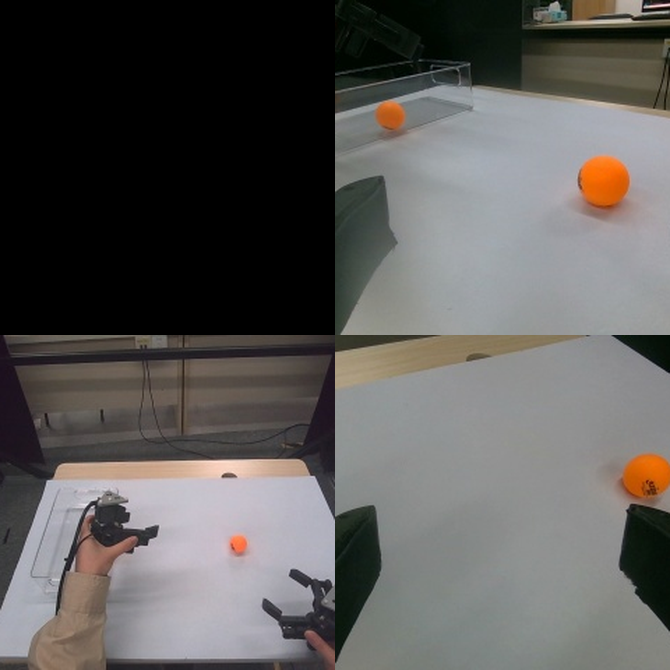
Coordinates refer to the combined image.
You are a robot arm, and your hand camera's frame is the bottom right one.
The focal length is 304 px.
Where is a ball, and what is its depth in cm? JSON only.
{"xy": [647, 476], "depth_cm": 26.3}
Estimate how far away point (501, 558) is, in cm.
22.5
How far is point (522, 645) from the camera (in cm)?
19.1
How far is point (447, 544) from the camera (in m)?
0.223
